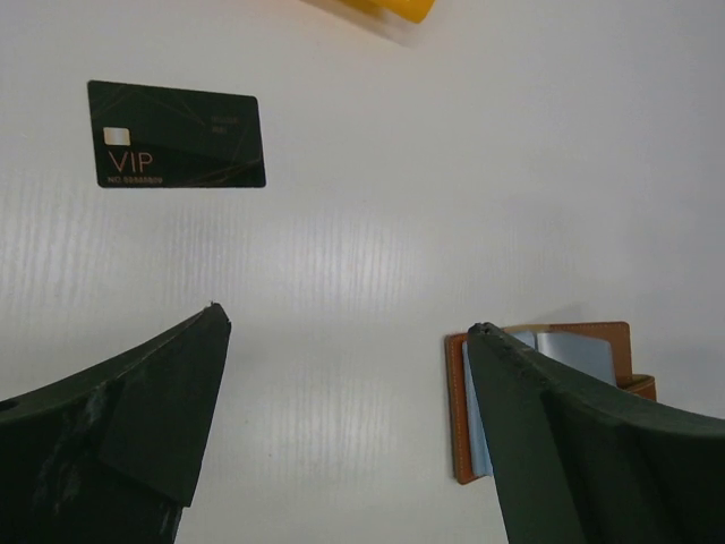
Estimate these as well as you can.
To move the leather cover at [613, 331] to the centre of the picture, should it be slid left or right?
left
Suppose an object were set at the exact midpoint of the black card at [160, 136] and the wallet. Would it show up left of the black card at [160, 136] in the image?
no
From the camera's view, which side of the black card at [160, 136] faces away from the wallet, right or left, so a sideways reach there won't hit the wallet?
left
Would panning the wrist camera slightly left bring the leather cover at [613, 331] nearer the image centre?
no
